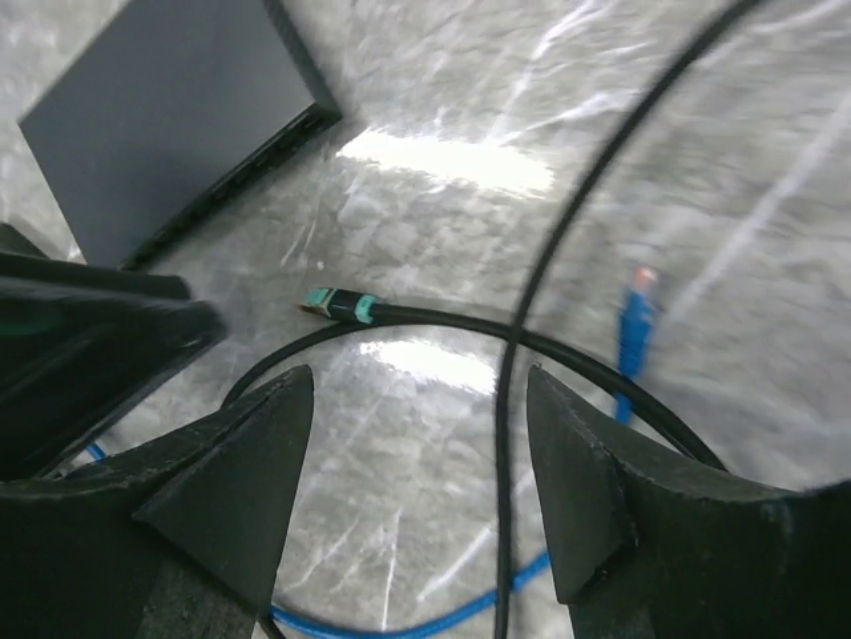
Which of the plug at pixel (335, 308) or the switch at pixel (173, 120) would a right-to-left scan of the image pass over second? the switch
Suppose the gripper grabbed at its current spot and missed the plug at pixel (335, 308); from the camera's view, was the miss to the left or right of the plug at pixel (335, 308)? right
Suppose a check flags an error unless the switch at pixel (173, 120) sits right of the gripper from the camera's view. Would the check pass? no
